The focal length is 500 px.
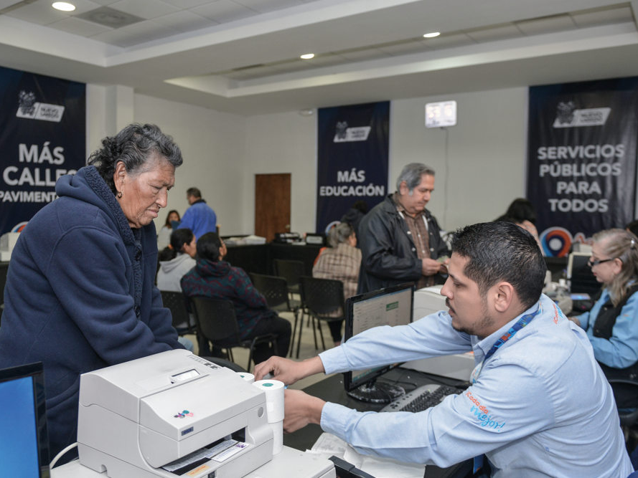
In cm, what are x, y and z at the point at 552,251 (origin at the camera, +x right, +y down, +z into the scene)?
(307, 16, 655)

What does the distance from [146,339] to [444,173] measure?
21.6ft

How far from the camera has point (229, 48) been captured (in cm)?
504

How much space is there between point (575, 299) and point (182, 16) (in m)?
4.22

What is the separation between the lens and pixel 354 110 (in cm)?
796

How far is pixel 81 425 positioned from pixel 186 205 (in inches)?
290

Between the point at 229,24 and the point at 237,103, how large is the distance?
320cm

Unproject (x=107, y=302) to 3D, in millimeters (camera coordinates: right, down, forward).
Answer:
(-487, 145, 1159)

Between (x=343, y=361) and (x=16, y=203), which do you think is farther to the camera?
(x=16, y=203)

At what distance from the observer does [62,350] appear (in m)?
1.18

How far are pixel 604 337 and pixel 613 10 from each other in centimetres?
374

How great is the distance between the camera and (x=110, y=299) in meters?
1.16

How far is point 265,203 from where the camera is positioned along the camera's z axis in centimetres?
918

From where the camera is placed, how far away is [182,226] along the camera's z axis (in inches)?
252

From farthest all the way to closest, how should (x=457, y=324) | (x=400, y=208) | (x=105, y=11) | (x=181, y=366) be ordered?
(x=105, y=11) → (x=400, y=208) → (x=457, y=324) → (x=181, y=366)

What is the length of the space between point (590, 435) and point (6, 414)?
1157mm

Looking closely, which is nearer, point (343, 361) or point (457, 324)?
point (457, 324)

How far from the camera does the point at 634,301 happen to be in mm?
2227

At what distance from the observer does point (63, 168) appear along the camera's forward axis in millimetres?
6570

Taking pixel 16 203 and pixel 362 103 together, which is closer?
pixel 16 203

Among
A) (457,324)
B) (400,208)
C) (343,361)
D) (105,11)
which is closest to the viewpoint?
(457,324)

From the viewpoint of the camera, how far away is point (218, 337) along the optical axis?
3380mm

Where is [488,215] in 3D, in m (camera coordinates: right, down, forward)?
(2.37, -0.33, 7.01)
